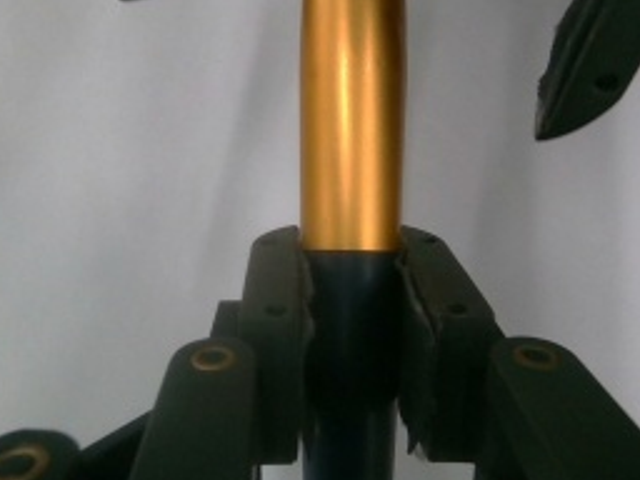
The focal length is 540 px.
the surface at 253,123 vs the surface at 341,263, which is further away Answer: The surface at 253,123, it's more distant.
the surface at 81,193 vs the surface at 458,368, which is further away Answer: The surface at 81,193, it's more distant.
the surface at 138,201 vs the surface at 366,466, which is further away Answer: The surface at 138,201, it's more distant.
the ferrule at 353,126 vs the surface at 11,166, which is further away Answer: The surface at 11,166, it's more distant.
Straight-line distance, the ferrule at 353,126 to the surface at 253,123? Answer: About 4.3 in, straight-line.
